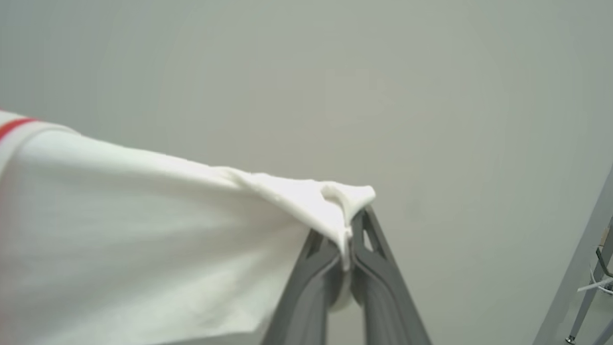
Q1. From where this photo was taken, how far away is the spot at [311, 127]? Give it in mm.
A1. 452 millimeters

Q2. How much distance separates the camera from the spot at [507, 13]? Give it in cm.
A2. 38.2 centimeters

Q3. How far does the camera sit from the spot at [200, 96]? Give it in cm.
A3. 45.8 centimeters

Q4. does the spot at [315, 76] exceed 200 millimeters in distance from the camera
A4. Yes

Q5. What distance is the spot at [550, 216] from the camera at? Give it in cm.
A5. 43.6 centimeters

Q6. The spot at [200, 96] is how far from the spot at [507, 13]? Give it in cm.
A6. 41.0 centimeters

